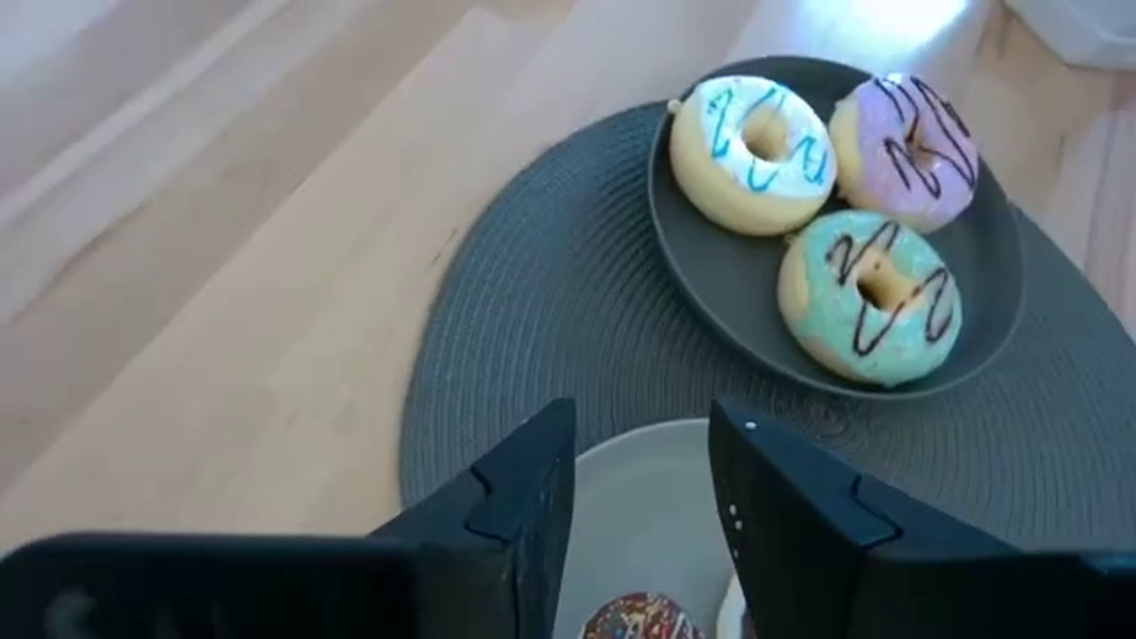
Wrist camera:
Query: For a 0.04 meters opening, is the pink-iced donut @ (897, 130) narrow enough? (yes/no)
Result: No.
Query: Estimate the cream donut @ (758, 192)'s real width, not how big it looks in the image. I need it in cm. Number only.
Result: 8.1
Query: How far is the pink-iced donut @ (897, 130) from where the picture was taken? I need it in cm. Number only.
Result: 27.5
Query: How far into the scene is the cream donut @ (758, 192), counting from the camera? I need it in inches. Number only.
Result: 10.2
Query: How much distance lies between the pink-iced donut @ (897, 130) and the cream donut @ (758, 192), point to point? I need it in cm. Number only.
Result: 8.3
